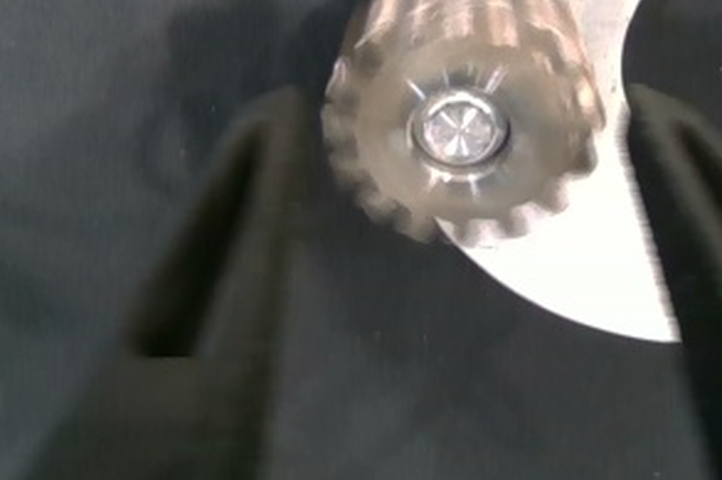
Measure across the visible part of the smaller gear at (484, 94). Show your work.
Real span ≈ 3.7 cm
Opposite edges: (327, 134), (590, 68)
Span in the image = √((590 - 327)² + (134 - 68)²) = 271 px
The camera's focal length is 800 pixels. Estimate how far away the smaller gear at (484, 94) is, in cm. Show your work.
Depth = focal length · real span / span in the image = 800 · 3.7 / 271 = 10.9 cm
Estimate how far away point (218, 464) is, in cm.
6.9
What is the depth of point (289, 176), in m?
0.107
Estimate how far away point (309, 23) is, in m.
0.149
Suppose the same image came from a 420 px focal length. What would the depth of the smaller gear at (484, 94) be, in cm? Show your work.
Depth = focal length · real span / span in the image = 420 · 3.7 / 271 = 5.7 cm
